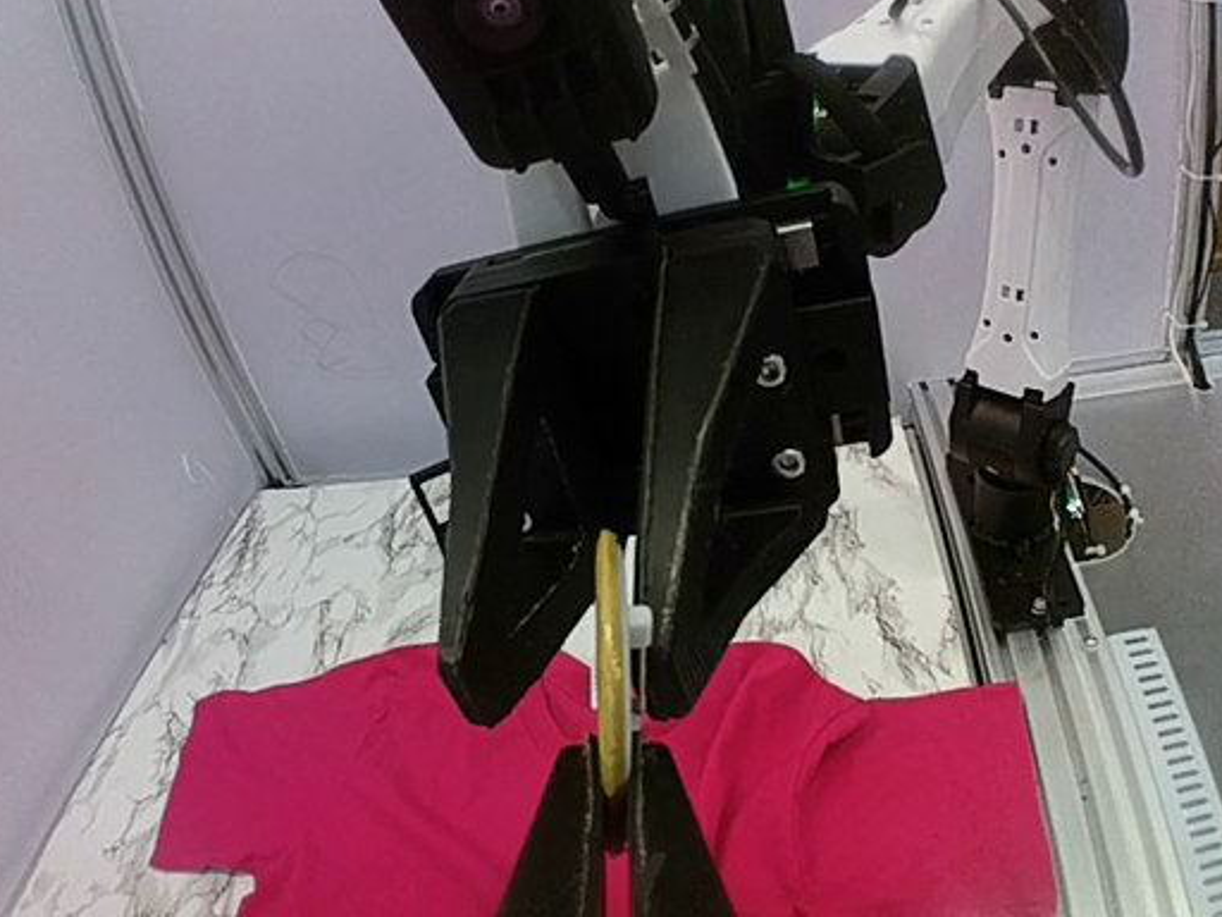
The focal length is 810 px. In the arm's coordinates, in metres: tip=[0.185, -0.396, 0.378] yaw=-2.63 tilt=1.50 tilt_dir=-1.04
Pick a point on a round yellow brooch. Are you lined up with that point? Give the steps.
Round yellow brooch: pixel (612, 667)
Where the gripper would land, going straight down: (616, 779)
Offset right in the picture ≈ 0.003 m
Offset up in the picture ≈ 0.004 m
Picture right, in the arm's axes = (cos(yaw), sin(yaw)) = (cos(-2.63), sin(-2.63)) = (-0.872, -0.490)
Picture up, in the arm's axes = (-sin(yaw), cos(yaw)) = (0.490, -0.872)
Move = offset right × picture right + offset up × picture up = 0.003 × (-0.872, -0.490) + 0.004 × (0.490, -0.872) = (-0.001, -0.005) m
Target = tip + move = (0.185, -0.396) + (-0.001, -0.005) = (0.184, -0.401) m
Distance to move = √((-0.001)² + (-0.005)²) = 0.005 m
Lined up (within 0.02 m)? 0.005 < 0.02, so yes
